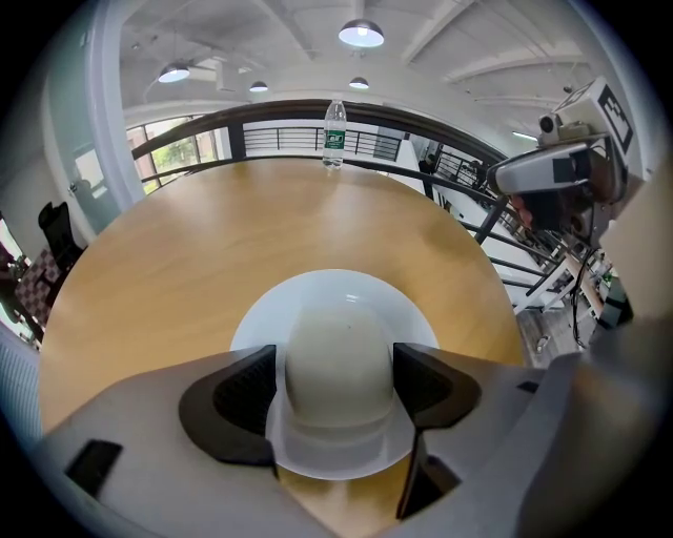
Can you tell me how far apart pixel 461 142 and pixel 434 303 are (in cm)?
73.7

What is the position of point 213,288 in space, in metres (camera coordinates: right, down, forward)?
(-0.123, 0.020, 0.137)

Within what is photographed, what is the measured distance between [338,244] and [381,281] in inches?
3.07

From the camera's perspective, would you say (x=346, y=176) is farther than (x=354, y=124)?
No

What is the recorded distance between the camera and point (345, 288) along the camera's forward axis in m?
0.142

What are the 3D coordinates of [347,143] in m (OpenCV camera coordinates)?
(0.427, -4.485, 4.787)

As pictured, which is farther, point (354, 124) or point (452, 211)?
point (354, 124)

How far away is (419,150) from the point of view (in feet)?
16.438

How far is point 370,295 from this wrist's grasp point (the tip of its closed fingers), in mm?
48

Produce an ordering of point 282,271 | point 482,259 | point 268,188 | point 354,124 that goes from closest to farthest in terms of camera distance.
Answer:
point 282,271, point 482,259, point 268,188, point 354,124

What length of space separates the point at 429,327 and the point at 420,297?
37 mm

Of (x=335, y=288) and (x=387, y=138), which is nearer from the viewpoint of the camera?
(x=335, y=288)

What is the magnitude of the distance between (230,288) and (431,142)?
7.719 m

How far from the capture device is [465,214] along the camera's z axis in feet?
10.112

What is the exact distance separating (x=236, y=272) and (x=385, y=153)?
6.792 metres

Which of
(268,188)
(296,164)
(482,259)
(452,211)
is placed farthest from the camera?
(452,211)

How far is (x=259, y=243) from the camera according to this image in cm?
18.8

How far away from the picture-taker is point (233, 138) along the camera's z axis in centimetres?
51.7

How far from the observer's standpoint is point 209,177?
40.8cm

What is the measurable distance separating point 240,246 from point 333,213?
0.150 meters

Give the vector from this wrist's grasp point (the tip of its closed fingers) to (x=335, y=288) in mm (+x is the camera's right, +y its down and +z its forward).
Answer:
(-8, -35, 32)

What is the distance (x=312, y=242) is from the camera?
7.71 inches

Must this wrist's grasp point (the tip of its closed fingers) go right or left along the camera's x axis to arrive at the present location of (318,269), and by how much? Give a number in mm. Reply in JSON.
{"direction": "left", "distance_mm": 26}

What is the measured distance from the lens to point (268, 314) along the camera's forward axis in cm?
12.0

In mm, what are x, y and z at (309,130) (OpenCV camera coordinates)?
(-883, -4717, 4363)

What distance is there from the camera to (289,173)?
15.85 inches
